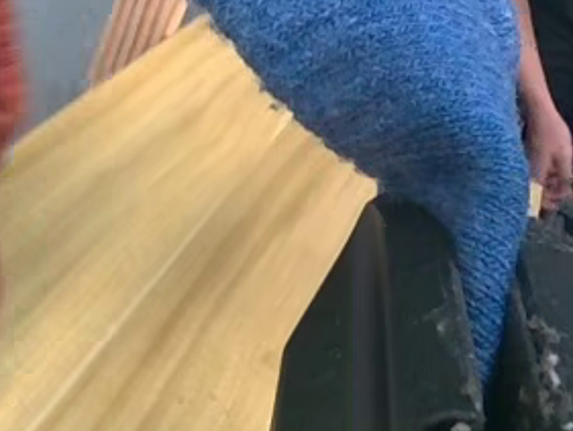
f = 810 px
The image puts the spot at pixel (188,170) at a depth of five hundred twenty-nine millimetres.
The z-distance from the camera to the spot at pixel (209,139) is five hundred sixty-three millimetres.
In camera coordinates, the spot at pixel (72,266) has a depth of four hundred thirty-two millimetres.
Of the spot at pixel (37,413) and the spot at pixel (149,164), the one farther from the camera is the spot at pixel (149,164).
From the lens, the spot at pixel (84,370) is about three hundred eighty-four millimetres away.
